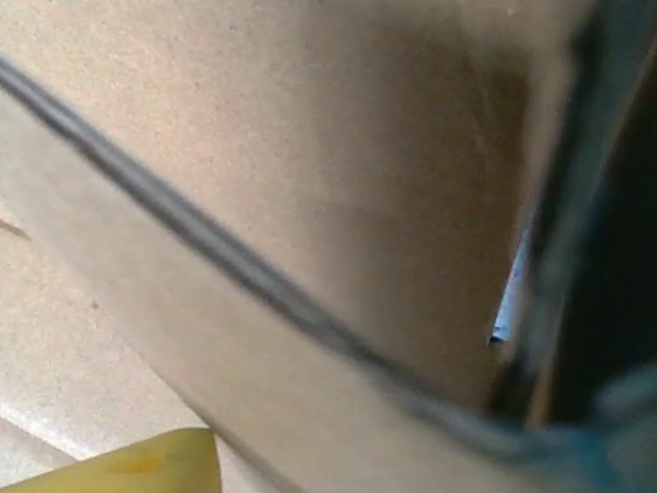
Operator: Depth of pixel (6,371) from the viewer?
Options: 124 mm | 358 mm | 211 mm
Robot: 211 mm
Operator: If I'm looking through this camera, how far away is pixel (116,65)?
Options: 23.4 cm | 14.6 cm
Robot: 23.4 cm
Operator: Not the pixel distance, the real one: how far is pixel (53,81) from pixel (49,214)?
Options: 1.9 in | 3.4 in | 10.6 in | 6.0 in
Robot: 1.9 in
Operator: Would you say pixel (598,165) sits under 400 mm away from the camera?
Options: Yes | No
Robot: Yes
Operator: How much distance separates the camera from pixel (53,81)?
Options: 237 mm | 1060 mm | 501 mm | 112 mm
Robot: 237 mm
